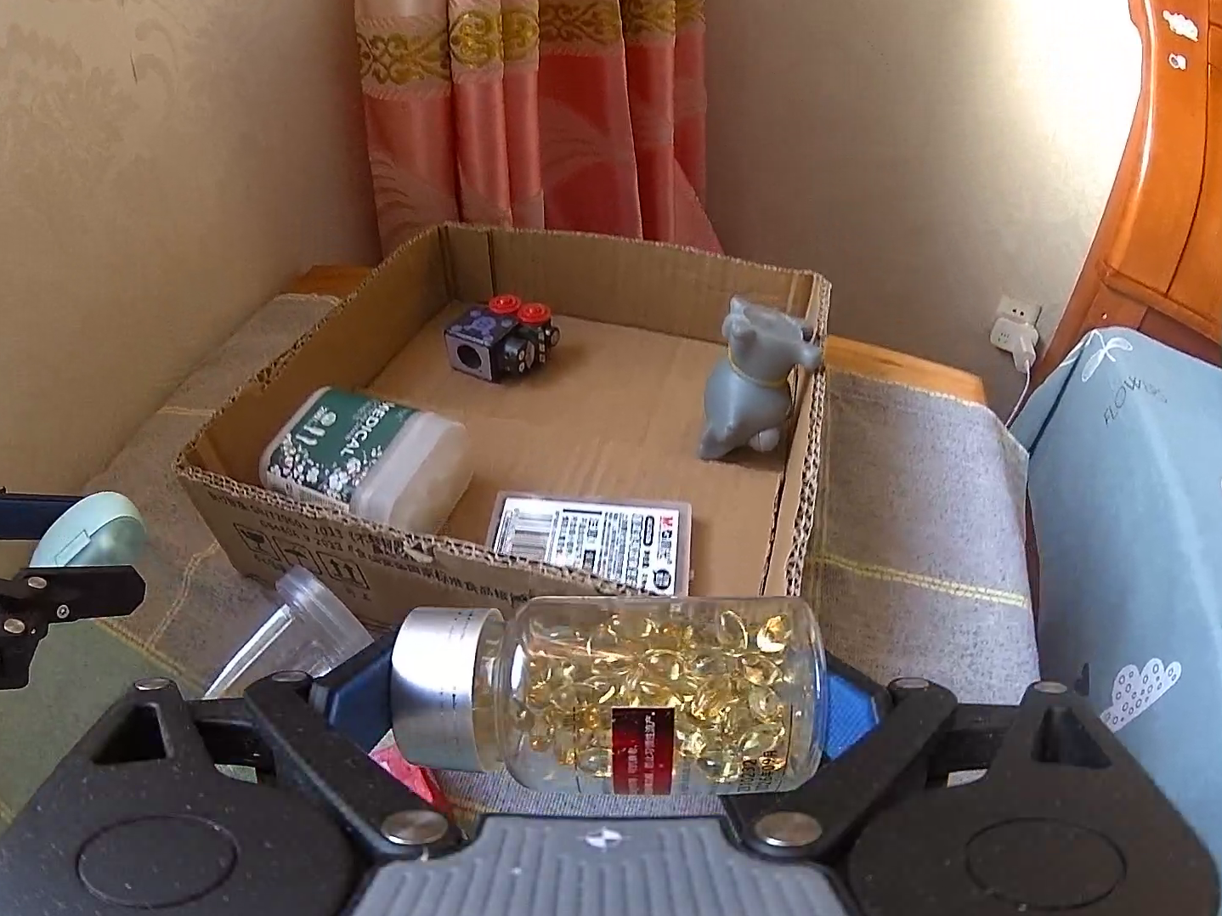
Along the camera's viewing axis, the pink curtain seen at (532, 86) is 478 mm out.
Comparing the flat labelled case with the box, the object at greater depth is the flat labelled case.
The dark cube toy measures 65 mm across.
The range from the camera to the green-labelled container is 258 mm.
